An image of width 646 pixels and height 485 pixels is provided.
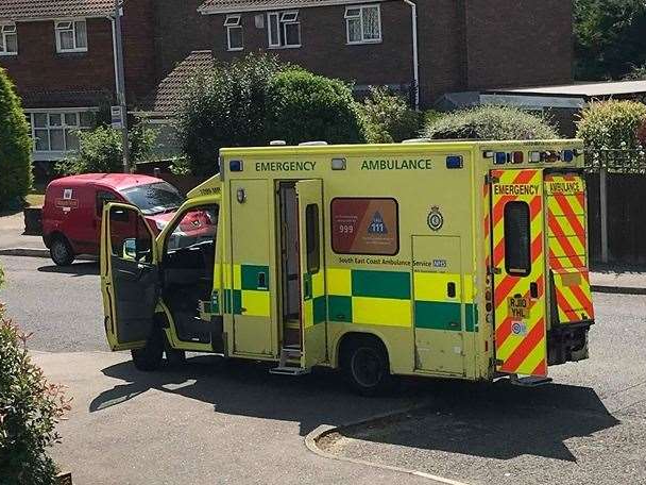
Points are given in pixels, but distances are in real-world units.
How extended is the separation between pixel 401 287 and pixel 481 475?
2.65 m

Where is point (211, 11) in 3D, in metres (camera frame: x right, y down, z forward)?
(-3.39, -7.07, 38.52)

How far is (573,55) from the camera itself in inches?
1596

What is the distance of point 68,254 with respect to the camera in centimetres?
2402

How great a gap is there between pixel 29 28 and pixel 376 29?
12.9 meters

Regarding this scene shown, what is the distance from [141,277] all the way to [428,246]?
378cm

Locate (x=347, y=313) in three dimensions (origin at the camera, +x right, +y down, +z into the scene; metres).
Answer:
(0.24, 0.69, 12.29)

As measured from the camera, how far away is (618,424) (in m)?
11.0

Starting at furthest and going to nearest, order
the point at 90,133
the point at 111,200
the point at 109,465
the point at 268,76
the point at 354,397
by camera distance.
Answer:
the point at 90,133
the point at 268,76
the point at 111,200
the point at 354,397
the point at 109,465

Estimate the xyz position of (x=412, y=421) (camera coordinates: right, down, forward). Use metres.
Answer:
(0.81, 1.62, 11.43)

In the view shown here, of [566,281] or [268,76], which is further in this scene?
[268,76]

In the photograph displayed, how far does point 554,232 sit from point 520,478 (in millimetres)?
2803

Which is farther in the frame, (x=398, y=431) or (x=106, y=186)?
(x=106, y=186)

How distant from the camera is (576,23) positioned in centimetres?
4587

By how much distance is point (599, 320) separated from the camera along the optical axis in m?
16.2

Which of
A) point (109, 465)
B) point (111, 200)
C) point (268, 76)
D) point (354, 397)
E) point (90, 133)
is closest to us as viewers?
point (109, 465)

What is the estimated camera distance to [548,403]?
39.2 feet

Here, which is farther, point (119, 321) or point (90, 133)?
point (90, 133)

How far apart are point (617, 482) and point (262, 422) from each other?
3476mm

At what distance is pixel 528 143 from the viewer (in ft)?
37.3

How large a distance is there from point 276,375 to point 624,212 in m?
9.76

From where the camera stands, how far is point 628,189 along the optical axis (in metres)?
21.2

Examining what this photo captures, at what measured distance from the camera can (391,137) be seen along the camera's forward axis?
31025 mm
